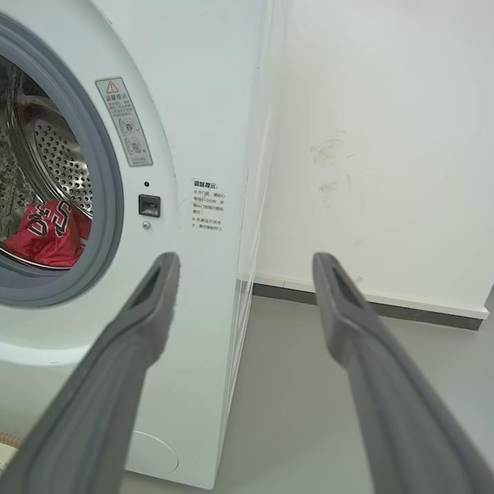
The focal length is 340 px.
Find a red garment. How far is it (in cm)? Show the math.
Position in the image: (48, 241)
Endpoints: (34, 261), (70, 203)
Span in the image = √((70 − 34)² + (261 − 203)²) = 68 px
Actual span ≈ 10.8 cm
Depth = focal length × actual span ÷ span in the image = 340 × 10.8 ÷ 68 = 54.0 cm
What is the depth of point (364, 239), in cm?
94.5
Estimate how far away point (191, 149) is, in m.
0.300
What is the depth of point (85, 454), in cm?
5.6
